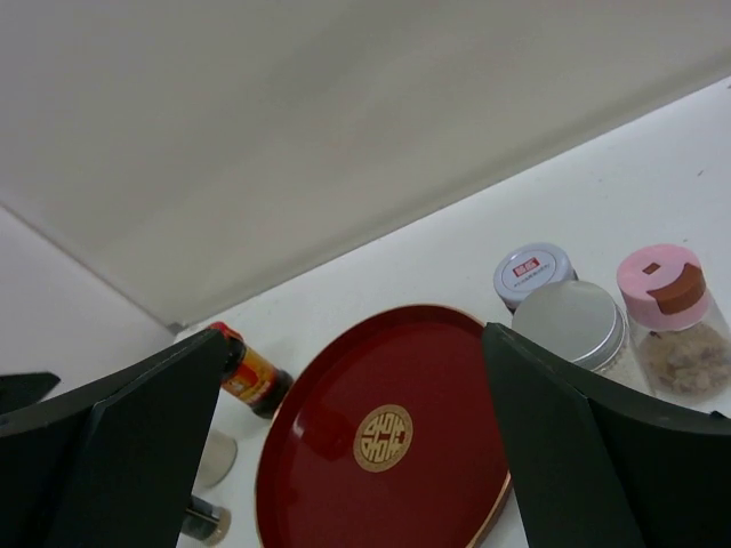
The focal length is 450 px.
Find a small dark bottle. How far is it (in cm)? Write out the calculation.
Pixel: (249, 379)
Edge pixels: (226, 389), (255, 353)
Apparent span = sqrt((255 - 226)^2 + (389 - 353)^2) = 46 px
Real span: about 5.4 cm
Depth = focal length * real span / apparent span = 450 * 5.4 / 46 = 52.8 cm
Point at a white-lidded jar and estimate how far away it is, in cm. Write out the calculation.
Pixel: (533, 265)
Edge pixels: (495, 290), (565, 254)
Apparent span = sqrt((565 - 495)^2 + (290 - 254)^2) = 79 px
Real span: about 6.0 cm
Depth = focal length * real span / apparent span = 450 * 6.0 / 79 = 34.2 cm
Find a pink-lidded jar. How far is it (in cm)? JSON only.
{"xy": [679, 328], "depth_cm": 28.0}
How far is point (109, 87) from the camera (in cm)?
61.6
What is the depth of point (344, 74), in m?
0.574
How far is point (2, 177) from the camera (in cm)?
75.0
